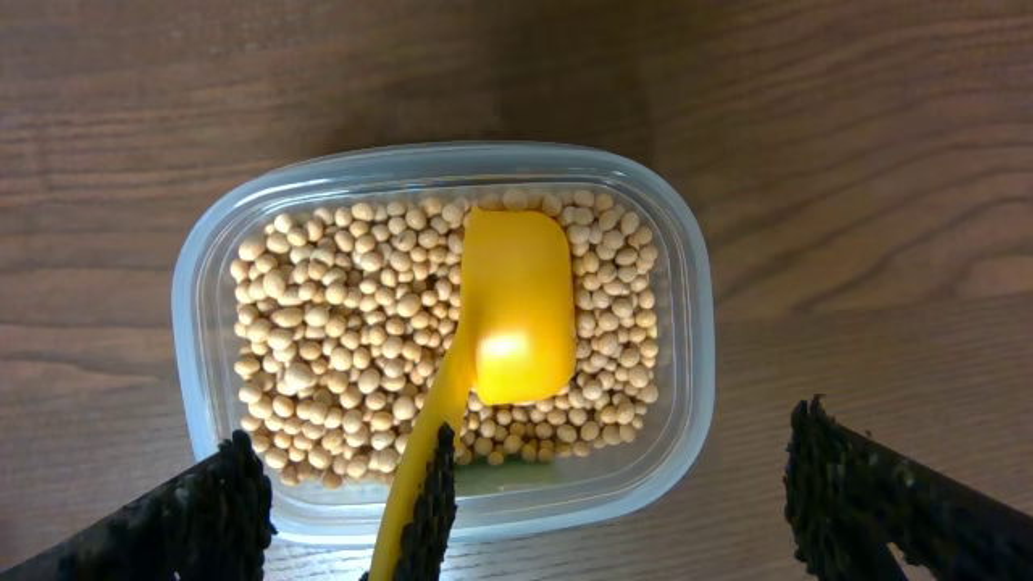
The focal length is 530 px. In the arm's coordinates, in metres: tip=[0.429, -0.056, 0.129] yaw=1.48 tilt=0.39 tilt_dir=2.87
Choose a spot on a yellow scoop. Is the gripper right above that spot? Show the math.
Yellow scoop: at (510, 354)
Going straight down, the gripper lands at: (497, 394)
Gap right in the picture ≈ 0.003 m
Gap up in the picture ≈ 0.013 m
Picture right, in the arm's axes = (cos(yaw), sin(yaw)) = (cos(1.48), sin(1.48)) = (0.091, 0.996)
Picture up, in the arm's axes = (-sin(yaw), cos(yaw)) = (-0.996, 0.091)
Move = gap right × picture right + gap up × picture up = 0.003 × (0.091, 0.996) + 0.013 × (-0.996, 0.091) = (-0.013, 0.004) m
Target = tip + move = (0.429, -0.056) + (-0.013, 0.004) = (0.416, -0.052) m
Distance to move = √((-0.013)² + 0.004²) = 0.014 m
Lined up (within 0.02 m)? 0.014 < 0.02, so yes
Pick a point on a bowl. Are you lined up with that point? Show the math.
Bowl: at (522, 499)
Going straight down, the gripper lands at: (497, 394)
Gap right in the picture ≈ 0.008 m
Gap up in the picture ≈ -0.035 m
Picture right, in the arm's axes = (cos(yaw), sin(yaw)) = (cos(1.48), sin(1.48)) = (0.091, 0.996)
Picture up, in the arm's axes = (-sin(yaw), cos(yaw)) = (-0.996, 0.091)
Move = gap right × picture right + gap up × picture up = 0.008 × (0.091, 0.996) + (-0.035) × (-0.996, 0.091) = (0.036, 0.005) m
Target = tip + move = (0.429, -0.056) + (0.036, 0.005) = (0.465, -0.051) m
Distance to move = √(0.036² + 0.005²) = 0.036 m
Lined up (within 0.02 m)? 0.036 ≥ 0.02, so no
